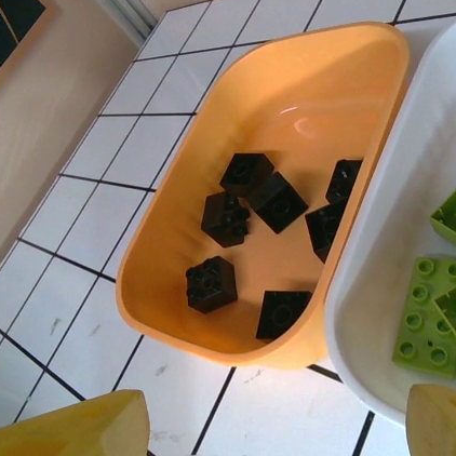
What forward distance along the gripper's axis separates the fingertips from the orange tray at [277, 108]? 32.6 cm
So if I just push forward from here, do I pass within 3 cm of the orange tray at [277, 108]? yes
